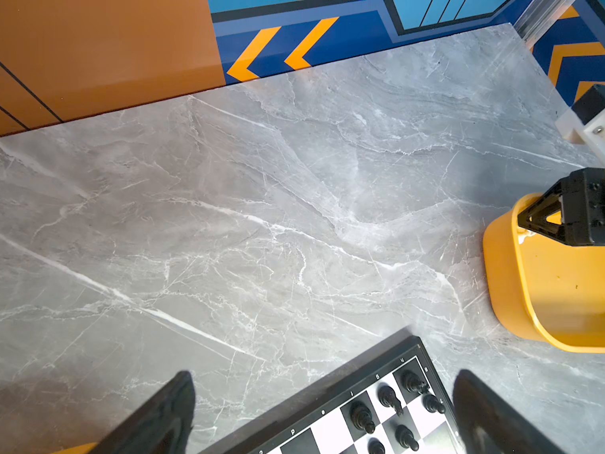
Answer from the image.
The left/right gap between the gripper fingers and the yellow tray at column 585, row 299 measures 35.5 cm right.
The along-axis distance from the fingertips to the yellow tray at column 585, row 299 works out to 22.0 cm.
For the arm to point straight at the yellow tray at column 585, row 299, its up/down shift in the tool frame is 14.8 cm down.
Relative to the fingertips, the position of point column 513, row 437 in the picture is lower.
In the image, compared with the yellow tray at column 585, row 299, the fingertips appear lower.
